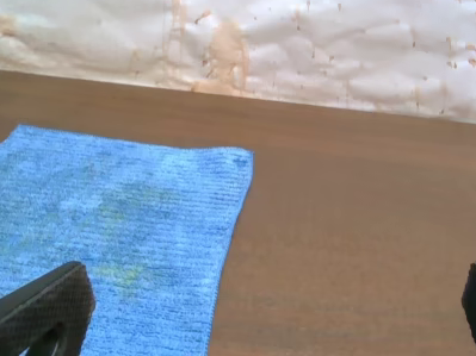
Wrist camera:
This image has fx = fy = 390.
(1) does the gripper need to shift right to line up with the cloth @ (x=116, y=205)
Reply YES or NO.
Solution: NO.
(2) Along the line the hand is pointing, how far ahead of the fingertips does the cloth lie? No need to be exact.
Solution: 22 cm.
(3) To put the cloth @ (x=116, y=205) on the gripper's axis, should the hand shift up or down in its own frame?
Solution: Down.
